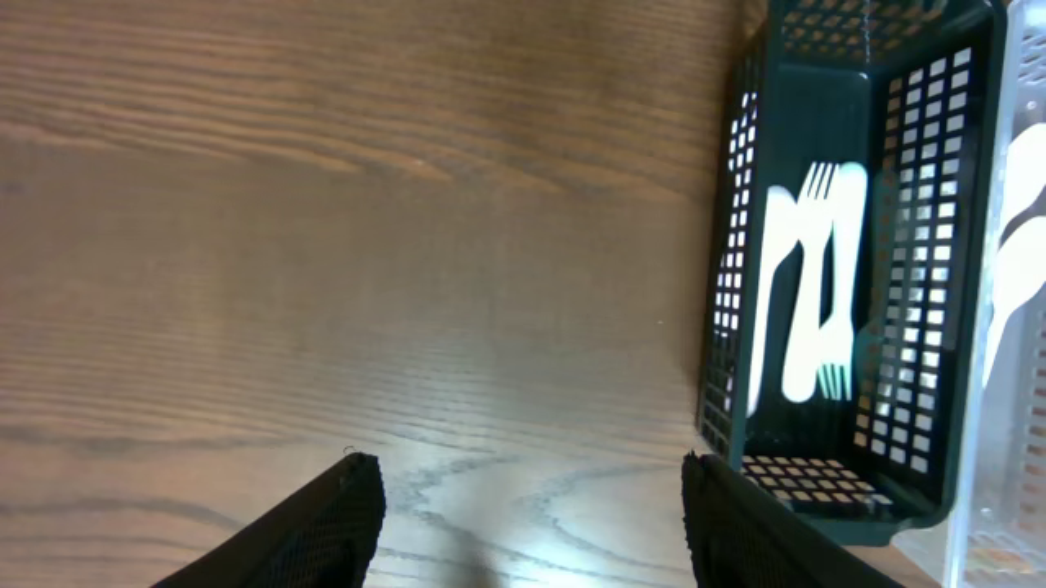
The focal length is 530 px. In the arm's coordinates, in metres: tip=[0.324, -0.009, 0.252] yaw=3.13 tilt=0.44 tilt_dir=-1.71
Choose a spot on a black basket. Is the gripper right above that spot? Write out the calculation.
Black basket: pixel (867, 80)
Where the gripper would land: (499, 338)
Gap right in the image ~ 0.249 m
Gap up in the image ~ 0.179 m
Image right, in the arm's axes = (cos(yaw), sin(yaw)) = (cos(3.13), sin(3.13)) = (-1.000, 0.012)
Image up, in the arm's axes = (-sin(yaw), cos(yaw)) = (-0.012, -1.000)
Move = gap right * image right + gap up * image up = 0.249 * (-1.000, 0.012) + 0.179 * (-0.012, -1.000) = (-0.251, -0.176) m
New position = tip + move = (0.324, -0.009) + (-0.251, -0.176) = (0.073, -0.185) m
Distance to move = sqrt((-0.251)**2 + (-0.176)**2) = 0.307 m
Lined up (within 0.02 m)? 0.307 >= 0.02, so no
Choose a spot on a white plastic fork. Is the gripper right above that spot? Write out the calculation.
White plastic fork: pixel (811, 209)
Where the gripper would land: (499, 338)
Gap right in the image ~ 0.209 m
Gap up in the image ~ 0.089 m
Image right, in the arm's axes = (cos(yaw), sin(yaw)) = (cos(3.13), sin(3.13)) = (-1.000, 0.012)
Image up, in the arm's axes = (-sin(yaw), cos(yaw)) = (-0.012, -1.000)
Move = gap right * image right + gap up * image up = 0.209 * (-1.000, 0.012) + 0.089 * (-0.012, -1.000) = (-0.210, -0.086) m
New position = tip + move = (0.324, -0.009) + (-0.210, -0.086) = (0.114, -0.095) m
Distance to move = sqrt((-0.210)**2 + (-0.086)**2) = 0.227 m
Lined up (within 0.02 m)? 0.227 >= 0.02, so no
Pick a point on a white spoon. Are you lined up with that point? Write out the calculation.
White spoon: pixel (1019, 263)
Where the gripper would land: (499, 338)
Gap right in the image ~ 0.355 m
Gap up in the image ~ 0.055 m
Image right, in the arm's axes = (cos(yaw), sin(yaw)) = (cos(3.13), sin(3.13)) = (-1.000, 0.012)
Image up, in the arm's axes = (-sin(yaw), cos(yaw)) = (-0.012, -1.000)
Move = gap right * image right + gap up * image up = 0.355 * (-1.000, 0.012) + 0.055 * (-0.012, -1.000) = (-0.356, -0.051) m
New position = tip + move = (0.324, -0.009) + (-0.356, -0.051) = (-0.032, -0.060) m
Distance to move = sqrt((-0.356)**2 + (-0.051)**2) = 0.360 m
Lined up (within 0.02 m)? 0.360 >= 0.02, so no
